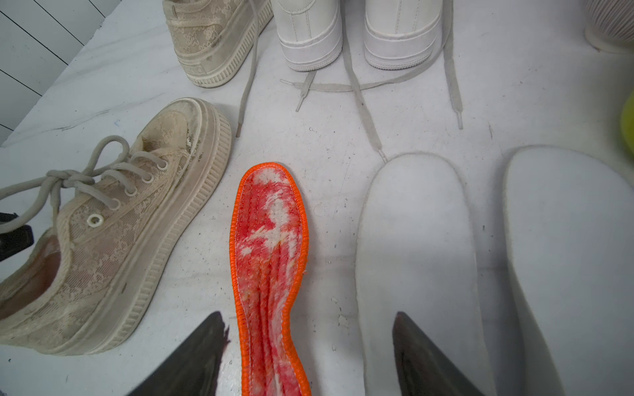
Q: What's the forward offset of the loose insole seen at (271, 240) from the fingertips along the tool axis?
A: 9.6 cm
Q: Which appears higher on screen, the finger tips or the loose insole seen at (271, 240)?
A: the loose insole seen at (271, 240)
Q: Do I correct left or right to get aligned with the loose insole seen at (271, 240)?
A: left
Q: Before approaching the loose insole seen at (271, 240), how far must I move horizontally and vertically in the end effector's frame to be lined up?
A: left by 3.4 cm, then down by 3.0 cm
